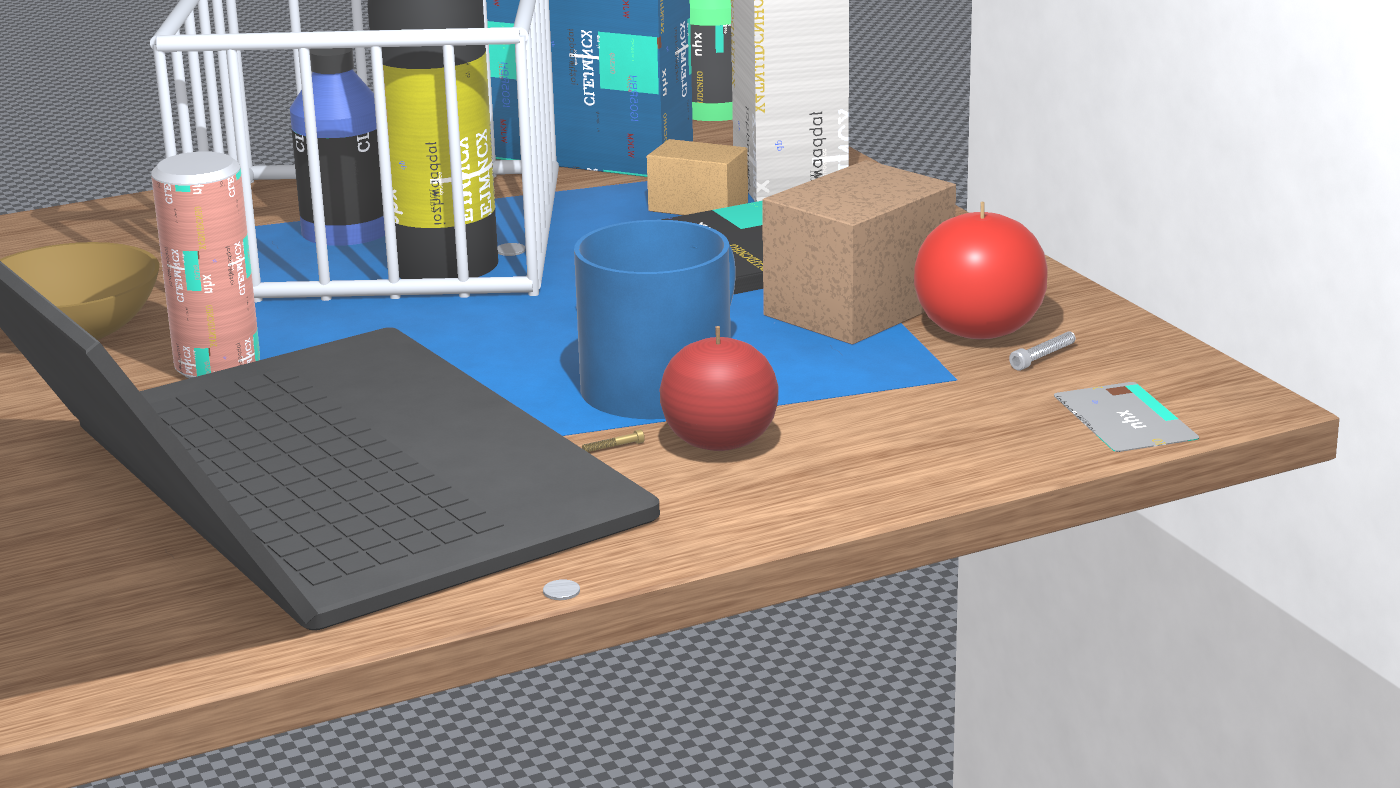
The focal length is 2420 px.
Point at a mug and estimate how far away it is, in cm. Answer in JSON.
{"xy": [646, 307], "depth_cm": 139.8}
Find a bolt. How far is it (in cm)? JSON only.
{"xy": [1040, 350], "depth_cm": 149.0}
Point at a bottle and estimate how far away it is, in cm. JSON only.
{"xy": [340, 152], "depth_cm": 168.2}
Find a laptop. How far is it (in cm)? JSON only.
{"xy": [337, 463], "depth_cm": 135.3}
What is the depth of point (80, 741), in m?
1.12
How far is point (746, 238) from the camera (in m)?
1.67
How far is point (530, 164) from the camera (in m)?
1.58
